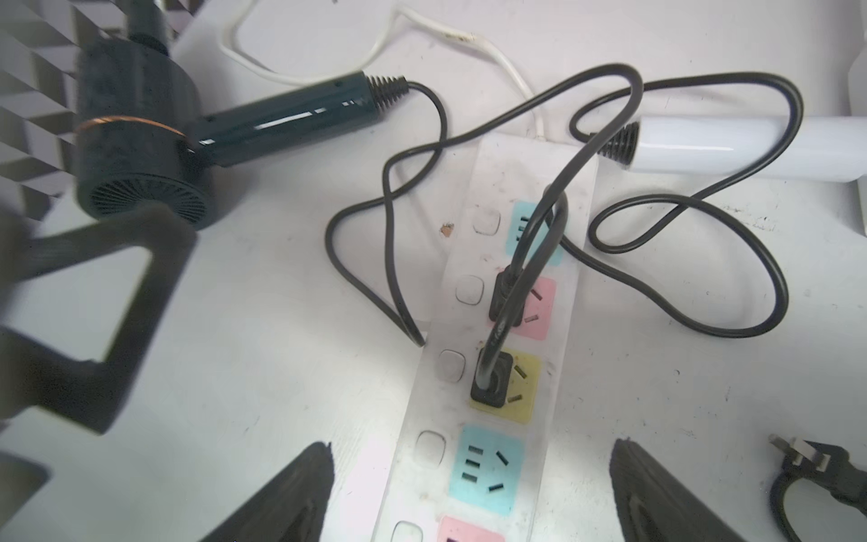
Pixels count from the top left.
Prompt: In the gripper's own coordinates, how far up or down is the power strip at pixel (515, 173) from its approach axis? Answer in inches.
Response: Up: 2.3 in

Prompt: How far forward of the tool tip is the loose plug at pixel (807, 456), along the tool axis? Answer in inches.
Response: 1.9 in

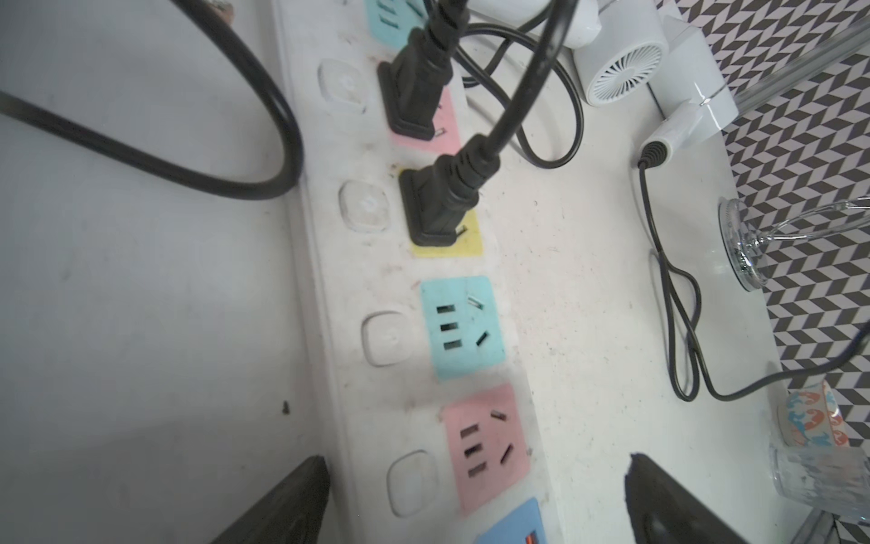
Prompt: In the gripper's own coordinates, how far up or down is the yellow socket at pixel (465, 245) from its approach axis? Answer in inches.
Response: Up: 1.7 in

Prompt: How far forward of the tool tip is the yellow socket at pixel (465, 245), along the tool axis? Answer in inches.
Response: 2.6 in

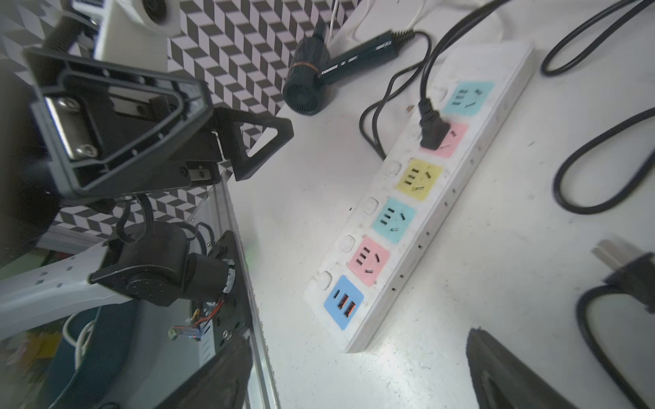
Prompt: In the gripper's own coordinates, how far up or down is the dark blue-black blow dryer at pixel (308, 81) from its approach axis? Answer in inches.
Response: Up: 4.0 in

Prompt: How far forward of the tool tip is the dark blue-black blow dryer at pixel (308, 81), along the tool axis? Answer in inches.
Response: 14.1 in

